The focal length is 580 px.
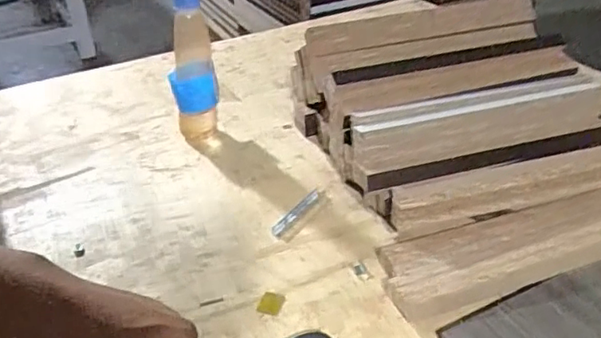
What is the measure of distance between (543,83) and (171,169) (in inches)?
18.52

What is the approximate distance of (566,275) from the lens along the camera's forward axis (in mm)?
537

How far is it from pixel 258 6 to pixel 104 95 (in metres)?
1.406

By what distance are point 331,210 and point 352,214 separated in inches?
0.94

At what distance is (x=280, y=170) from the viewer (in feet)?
2.395

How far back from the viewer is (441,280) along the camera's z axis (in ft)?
1.723

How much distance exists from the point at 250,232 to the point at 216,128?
0.237 metres

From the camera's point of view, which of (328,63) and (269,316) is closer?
(269,316)

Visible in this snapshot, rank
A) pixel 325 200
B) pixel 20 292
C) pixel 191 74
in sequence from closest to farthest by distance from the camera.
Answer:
pixel 20 292 → pixel 325 200 → pixel 191 74

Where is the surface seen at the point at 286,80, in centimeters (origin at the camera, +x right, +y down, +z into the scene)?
(-2.2, -14.2, 92.9)

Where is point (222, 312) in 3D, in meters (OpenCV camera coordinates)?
(-0.072, 0.132, 0.536)

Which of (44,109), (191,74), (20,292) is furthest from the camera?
(44,109)

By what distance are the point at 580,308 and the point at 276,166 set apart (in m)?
0.380

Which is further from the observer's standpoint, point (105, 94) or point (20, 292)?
point (105, 94)

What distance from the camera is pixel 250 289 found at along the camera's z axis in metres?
0.557

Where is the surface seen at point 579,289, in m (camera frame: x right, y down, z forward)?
(0.247, 0.107, 0.516)

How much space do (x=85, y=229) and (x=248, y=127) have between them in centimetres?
28.3

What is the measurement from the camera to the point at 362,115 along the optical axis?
62.3cm

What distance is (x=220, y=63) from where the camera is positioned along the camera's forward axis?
1.021 m

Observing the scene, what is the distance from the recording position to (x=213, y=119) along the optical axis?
812 millimetres

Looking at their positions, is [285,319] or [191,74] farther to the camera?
[191,74]

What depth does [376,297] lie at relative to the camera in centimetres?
54.1

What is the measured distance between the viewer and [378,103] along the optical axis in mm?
662
